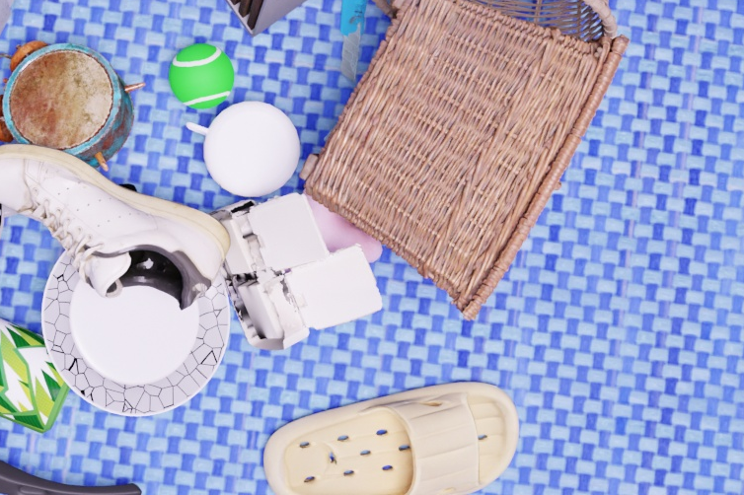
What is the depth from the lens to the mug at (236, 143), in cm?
89.5
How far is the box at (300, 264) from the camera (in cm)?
84.6
